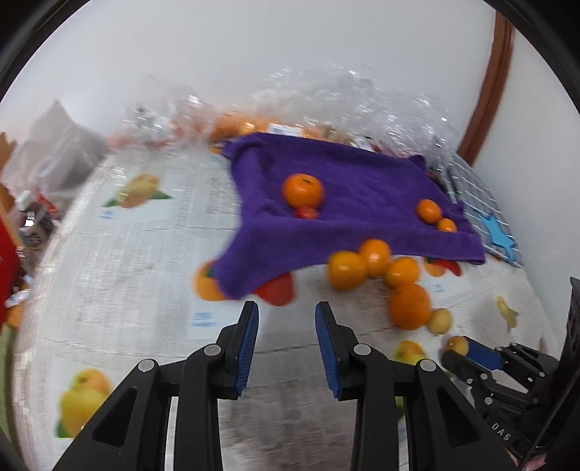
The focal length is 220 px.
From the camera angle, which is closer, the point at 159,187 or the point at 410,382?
the point at 410,382

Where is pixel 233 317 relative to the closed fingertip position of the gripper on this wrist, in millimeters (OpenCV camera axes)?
(-38, 14, 22)

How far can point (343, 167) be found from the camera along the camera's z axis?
348 mm

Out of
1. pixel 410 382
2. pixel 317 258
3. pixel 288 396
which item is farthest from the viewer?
pixel 317 258

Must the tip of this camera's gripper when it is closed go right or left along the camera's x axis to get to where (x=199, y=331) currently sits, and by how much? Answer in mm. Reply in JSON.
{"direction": "left", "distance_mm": 60}

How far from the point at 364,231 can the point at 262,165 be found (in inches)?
5.71

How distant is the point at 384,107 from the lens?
371mm

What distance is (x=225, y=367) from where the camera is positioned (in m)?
0.072

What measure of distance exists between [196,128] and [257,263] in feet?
0.832

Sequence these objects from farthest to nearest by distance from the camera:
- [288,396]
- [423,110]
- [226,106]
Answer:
[226,106], [423,110], [288,396]

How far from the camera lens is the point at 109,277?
14.7 cm

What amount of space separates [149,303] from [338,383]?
14.4cm

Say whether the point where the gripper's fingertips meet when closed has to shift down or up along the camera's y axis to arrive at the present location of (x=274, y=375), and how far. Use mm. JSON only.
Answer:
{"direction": "down", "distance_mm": 47}

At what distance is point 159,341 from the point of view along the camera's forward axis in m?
0.128

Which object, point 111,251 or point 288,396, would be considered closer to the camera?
point 288,396

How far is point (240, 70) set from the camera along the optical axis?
13.10 inches

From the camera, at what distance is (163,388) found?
61 millimetres

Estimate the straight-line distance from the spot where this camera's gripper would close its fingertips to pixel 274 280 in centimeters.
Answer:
5.3

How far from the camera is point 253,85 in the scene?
35.7 centimetres

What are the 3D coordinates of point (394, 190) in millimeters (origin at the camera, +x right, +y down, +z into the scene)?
(182, -101, 336)

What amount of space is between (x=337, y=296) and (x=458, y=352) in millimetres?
130

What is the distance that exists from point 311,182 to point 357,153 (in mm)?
189

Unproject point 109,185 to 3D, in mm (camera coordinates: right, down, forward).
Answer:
(-237, -87, 219)

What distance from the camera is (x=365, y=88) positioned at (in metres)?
0.376

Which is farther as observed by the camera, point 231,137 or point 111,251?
point 231,137

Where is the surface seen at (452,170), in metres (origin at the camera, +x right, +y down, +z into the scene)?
(0.371, -0.180, 0.372)
